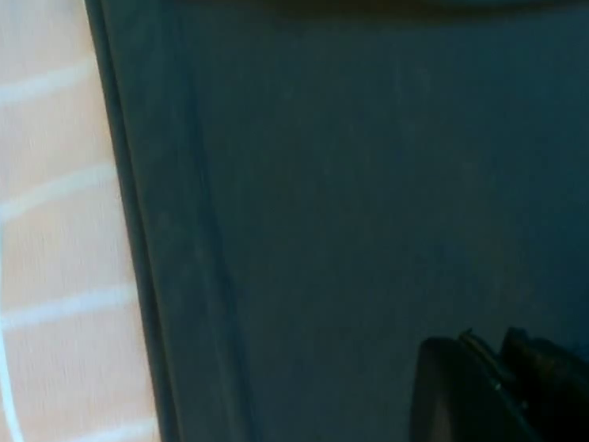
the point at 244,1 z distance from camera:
9.3 inches.
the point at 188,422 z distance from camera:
7.8 inches.
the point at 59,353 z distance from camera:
8.1 inches.
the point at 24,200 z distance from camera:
8.6 inches.
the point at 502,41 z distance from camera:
9.2 inches.
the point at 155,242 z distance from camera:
8.4 inches.
